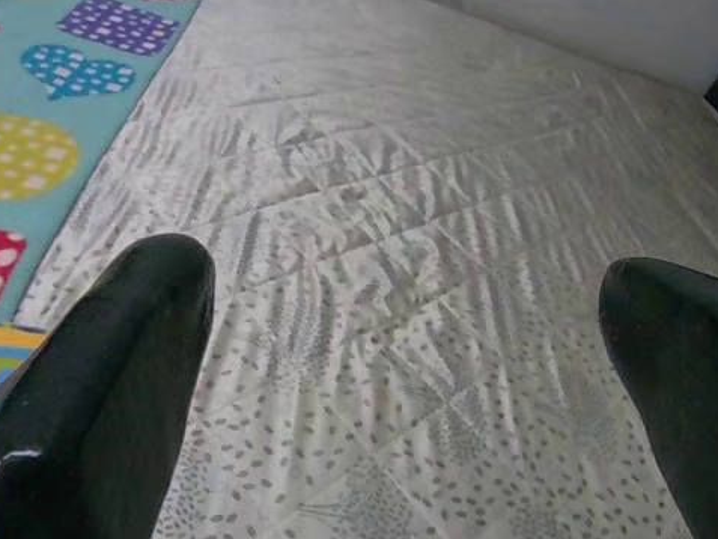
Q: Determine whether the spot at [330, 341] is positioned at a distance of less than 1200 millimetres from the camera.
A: Yes
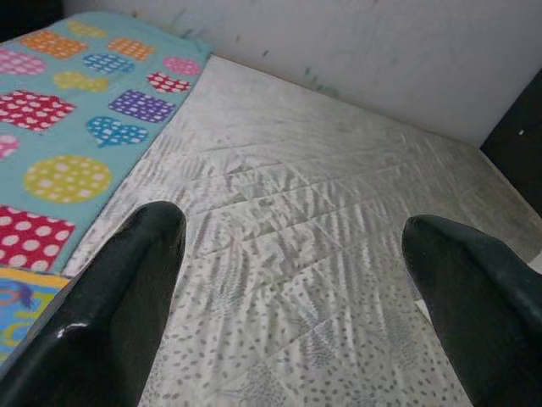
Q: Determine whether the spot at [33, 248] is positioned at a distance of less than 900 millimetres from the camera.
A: Yes
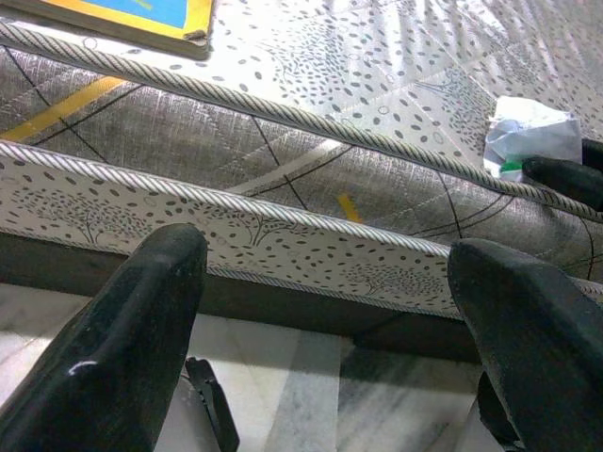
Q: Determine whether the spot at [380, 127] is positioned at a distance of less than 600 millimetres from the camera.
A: Yes
